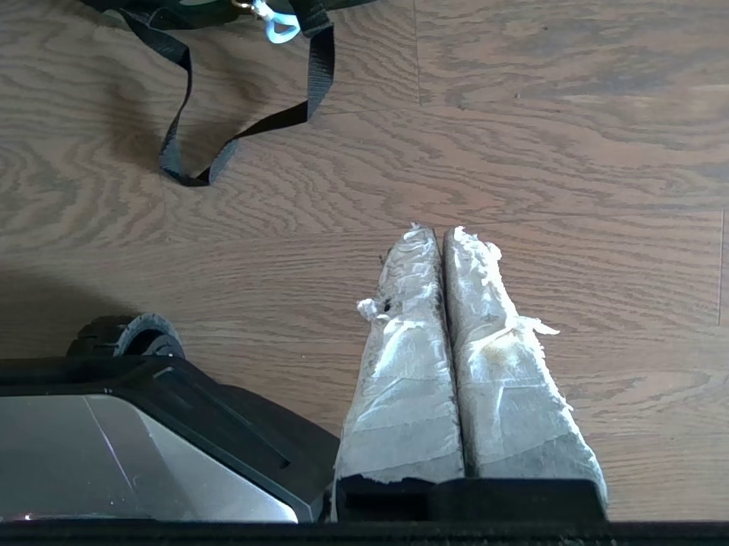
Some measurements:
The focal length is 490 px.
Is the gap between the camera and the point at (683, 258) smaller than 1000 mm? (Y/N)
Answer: Y
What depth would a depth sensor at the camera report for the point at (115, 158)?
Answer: 583 mm
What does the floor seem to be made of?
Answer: It seems to be made of wood or a wood-look material.
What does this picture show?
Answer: A gripper with two worn, tape-wrapped fingers is above a wood-look floor, with a black strap and part of a dark bag-like item at the top edge.
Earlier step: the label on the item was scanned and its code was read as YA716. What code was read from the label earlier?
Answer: The code was YA716.
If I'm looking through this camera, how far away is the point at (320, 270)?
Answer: 570 mm
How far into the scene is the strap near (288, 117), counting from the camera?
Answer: 531 mm
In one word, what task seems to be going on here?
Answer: Unclear
